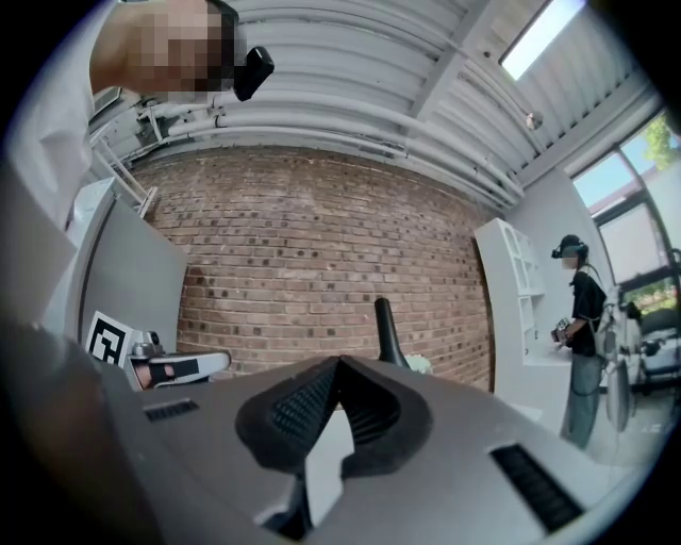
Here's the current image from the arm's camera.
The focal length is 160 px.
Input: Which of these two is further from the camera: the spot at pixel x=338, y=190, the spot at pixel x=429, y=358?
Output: The spot at pixel x=338, y=190
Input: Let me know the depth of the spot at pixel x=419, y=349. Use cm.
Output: Approximately 86.0 cm
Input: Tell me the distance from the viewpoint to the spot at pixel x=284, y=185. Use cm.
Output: Approximately 95.2 cm
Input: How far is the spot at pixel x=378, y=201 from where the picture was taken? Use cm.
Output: Approximately 108.8 cm
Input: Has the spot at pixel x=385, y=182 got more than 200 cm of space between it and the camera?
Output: Nope
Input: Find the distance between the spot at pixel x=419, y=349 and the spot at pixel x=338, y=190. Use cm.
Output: Approximately 116.0 cm
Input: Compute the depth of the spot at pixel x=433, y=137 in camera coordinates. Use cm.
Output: Approximately 94.9 cm
